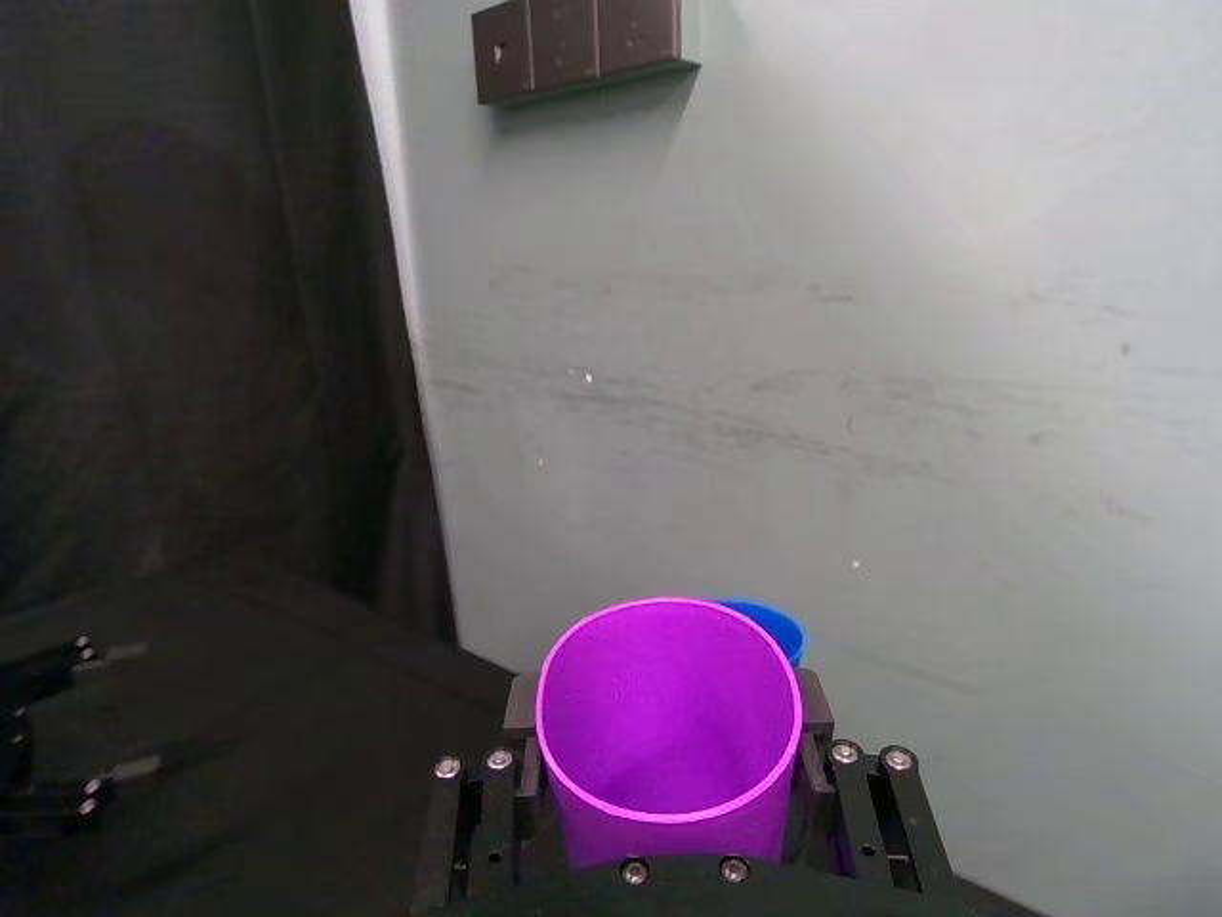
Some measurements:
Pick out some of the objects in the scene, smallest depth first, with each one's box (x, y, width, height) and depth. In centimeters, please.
1. brown wall switch: [529, 0, 69, 92], 71.5 cm
2. brown wall switch: [472, 0, 63, 103], 76.7 cm
3. black curtain: [0, 0, 454, 638], 83.4 cm

